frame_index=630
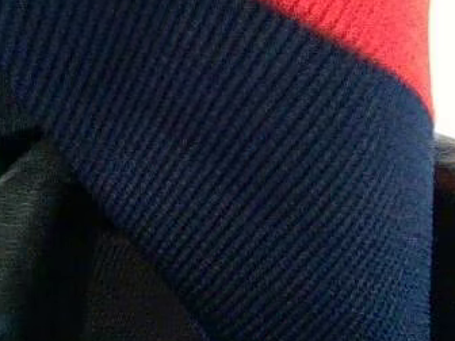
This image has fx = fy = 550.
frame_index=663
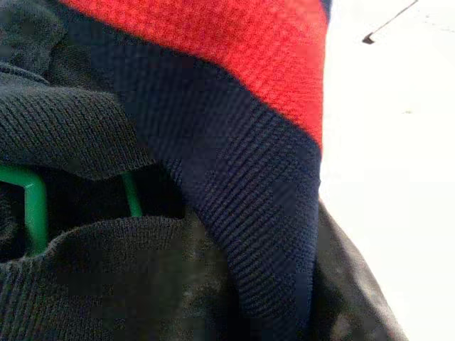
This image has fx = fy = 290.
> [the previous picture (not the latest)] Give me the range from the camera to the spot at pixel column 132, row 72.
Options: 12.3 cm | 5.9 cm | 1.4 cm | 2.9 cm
5.9 cm
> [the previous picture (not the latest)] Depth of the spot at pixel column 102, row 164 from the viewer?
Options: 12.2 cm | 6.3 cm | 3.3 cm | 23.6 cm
6.3 cm
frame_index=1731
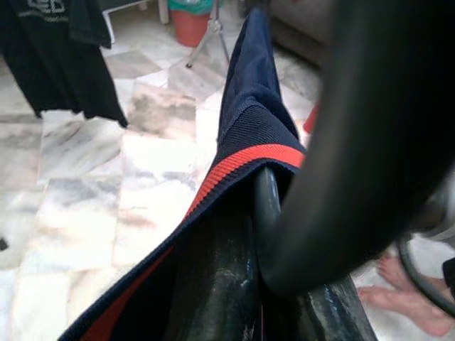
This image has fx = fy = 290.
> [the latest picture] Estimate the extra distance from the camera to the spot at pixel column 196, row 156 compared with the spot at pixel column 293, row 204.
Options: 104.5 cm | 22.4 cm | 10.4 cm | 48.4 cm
104.5 cm
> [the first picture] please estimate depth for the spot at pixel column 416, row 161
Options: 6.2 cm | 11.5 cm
6.2 cm
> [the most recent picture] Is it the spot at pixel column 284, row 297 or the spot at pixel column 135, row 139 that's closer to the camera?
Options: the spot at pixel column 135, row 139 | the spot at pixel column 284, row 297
the spot at pixel column 284, row 297
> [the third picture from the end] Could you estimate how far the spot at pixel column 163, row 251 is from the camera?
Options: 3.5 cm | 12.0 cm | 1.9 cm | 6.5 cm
6.5 cm
